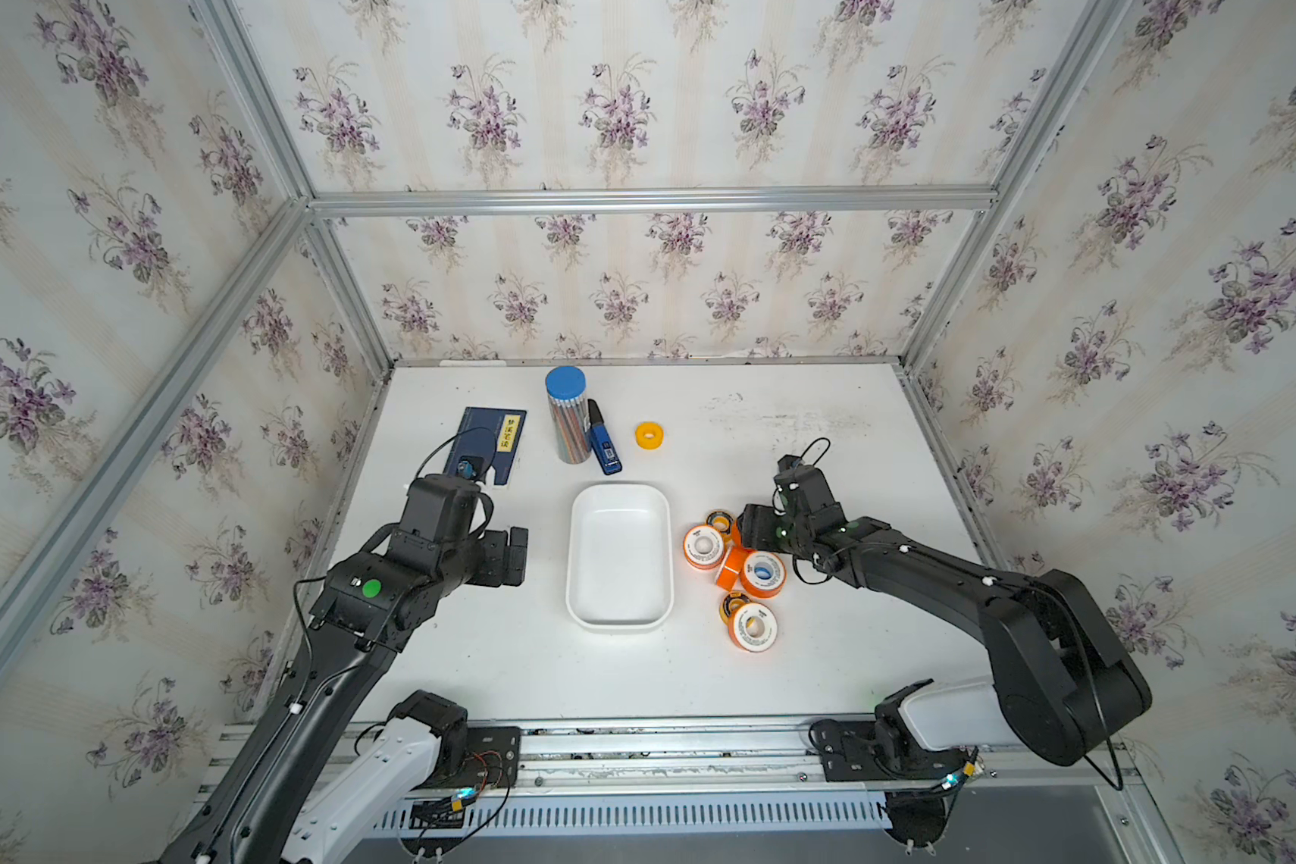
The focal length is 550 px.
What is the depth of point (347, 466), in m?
1.114
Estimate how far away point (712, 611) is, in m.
0.880
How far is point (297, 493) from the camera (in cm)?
97.4
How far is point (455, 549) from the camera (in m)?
0.588
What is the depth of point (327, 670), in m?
0.433
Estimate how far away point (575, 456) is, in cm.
104.6
